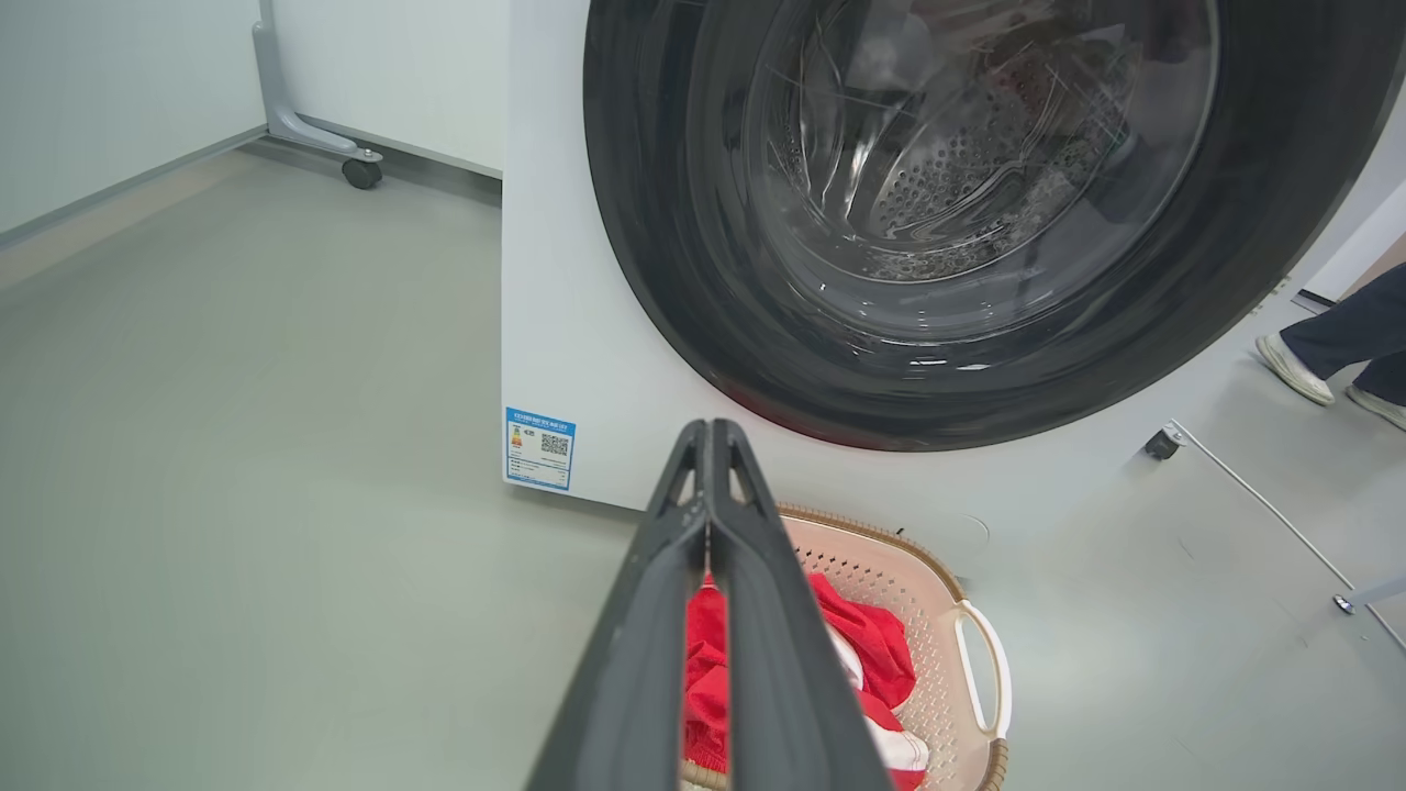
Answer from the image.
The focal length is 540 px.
Question: I'd like the distance from the camera to the laundry basket. A rough figure will do.
Answer: 21 in

Question: How far apart are the laundry basket seen at (881,569) and the blue-edged sticker seen at (539,435) in real space, point to point? A rough figure will do.
Answer: 15 in

Question: Depth-wise, which is further back, the washing machine or the blue-edged sticker?
Answer: the blue-edged sticker

Question: Give your best guess for how wide the blue-edged sticker is. A rough figure will do.
Answer: 3 in

